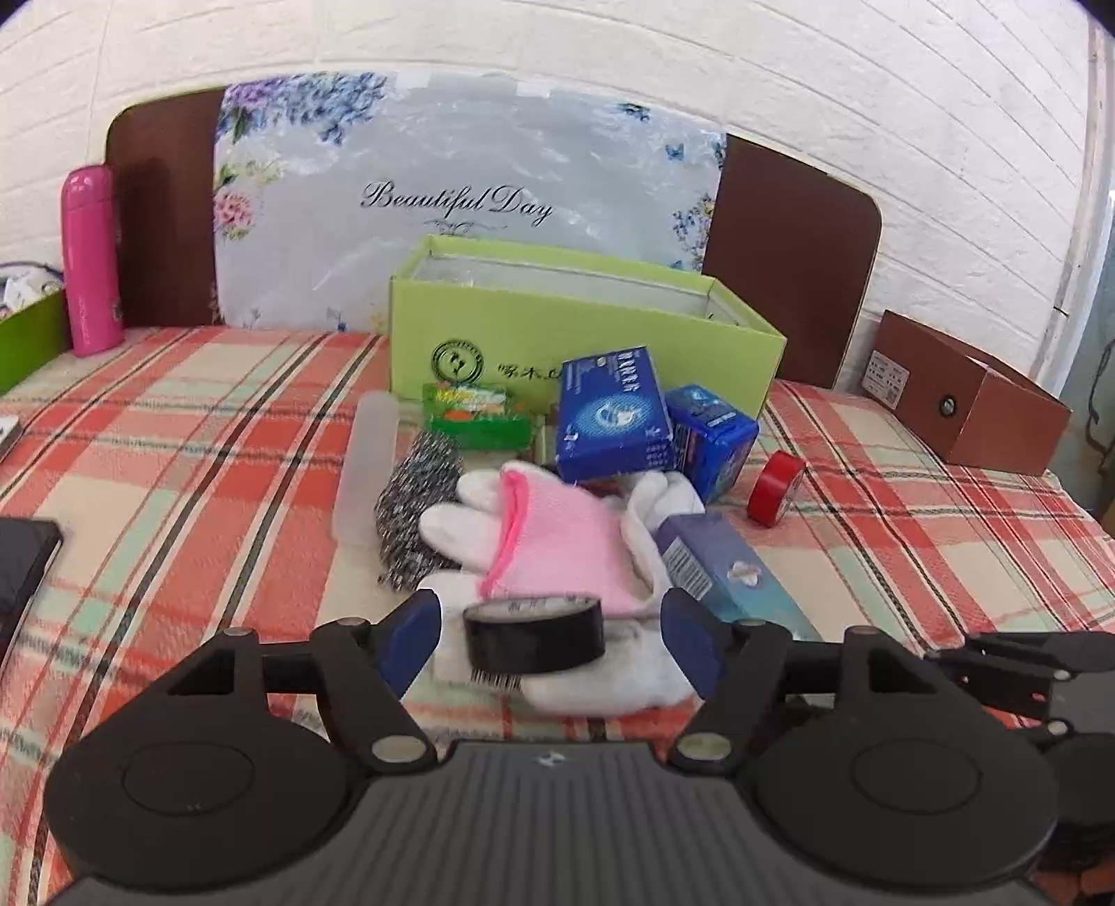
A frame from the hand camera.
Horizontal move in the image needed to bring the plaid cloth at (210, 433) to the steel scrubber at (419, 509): right.
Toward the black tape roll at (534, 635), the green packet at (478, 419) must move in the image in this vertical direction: down.
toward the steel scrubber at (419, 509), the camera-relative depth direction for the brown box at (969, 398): closer
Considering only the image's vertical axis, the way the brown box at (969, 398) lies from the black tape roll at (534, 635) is up.
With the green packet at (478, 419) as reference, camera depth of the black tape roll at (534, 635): closer.
